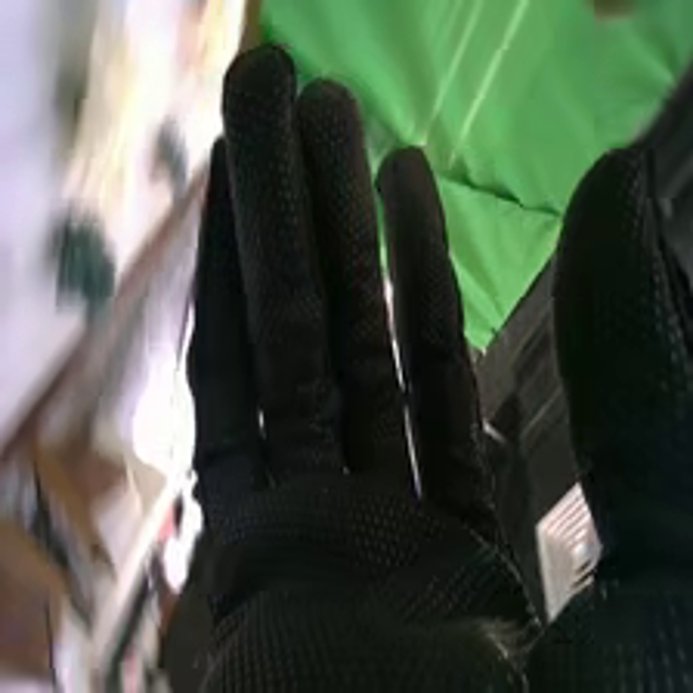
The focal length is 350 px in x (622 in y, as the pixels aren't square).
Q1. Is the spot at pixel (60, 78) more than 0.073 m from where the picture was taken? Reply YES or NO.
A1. YES

